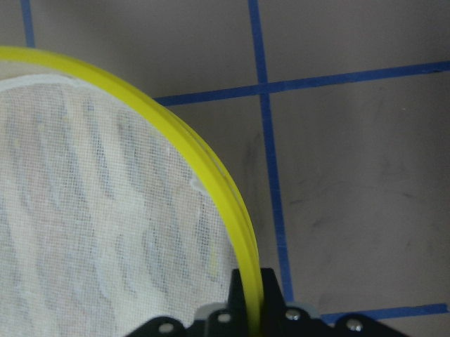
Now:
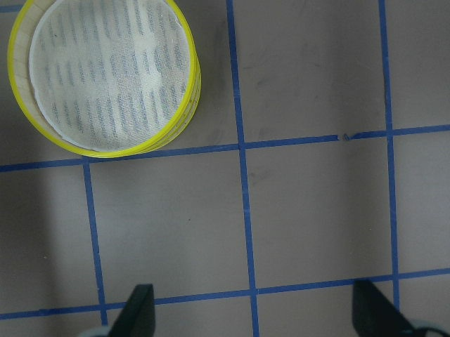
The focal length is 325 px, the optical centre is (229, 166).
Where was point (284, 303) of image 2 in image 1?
out of view
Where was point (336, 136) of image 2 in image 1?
[444, 306]
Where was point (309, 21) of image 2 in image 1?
[390, 128]
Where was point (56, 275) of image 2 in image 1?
out of view
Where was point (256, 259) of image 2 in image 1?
out of view
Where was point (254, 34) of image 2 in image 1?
[304, 151]
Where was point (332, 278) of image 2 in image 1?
out of view
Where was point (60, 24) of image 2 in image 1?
out of view
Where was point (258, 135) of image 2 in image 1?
[317, 304]
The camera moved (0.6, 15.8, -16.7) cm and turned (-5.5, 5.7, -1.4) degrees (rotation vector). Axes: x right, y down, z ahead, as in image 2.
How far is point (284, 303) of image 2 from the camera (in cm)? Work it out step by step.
Match in image 1: out of view, so can't triangulate
Depth: about 53.5 cm
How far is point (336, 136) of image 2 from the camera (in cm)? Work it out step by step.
Match in image 1: (444, 306)
Lens distortion: small
With the camera's turn undone = (444, 306) rotated by (5.5, -5.7, 1.4) degrees = (391, 268)
Parallax in y = 268 - 136 = 132 px
Pixels from centre = 268 - 166 = 102 px
Depth = (focal length * move down - pixels from centre * move ahead) / parallax = (325 * 15.8 - 102 * (-16.7)) / 132 = (5135 - (-1703.4)) / 132 = 6838.4 / 132 = 51.8 cm
